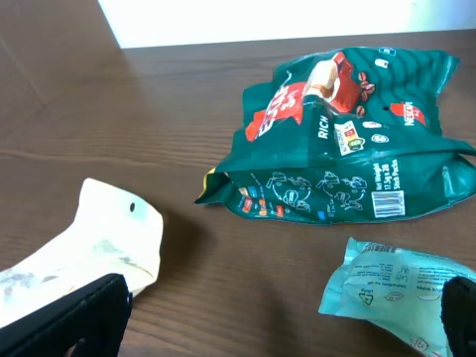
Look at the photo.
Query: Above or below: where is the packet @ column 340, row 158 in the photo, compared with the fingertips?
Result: above
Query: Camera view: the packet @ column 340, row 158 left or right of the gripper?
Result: right
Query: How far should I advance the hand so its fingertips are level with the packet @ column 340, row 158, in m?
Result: 0.144
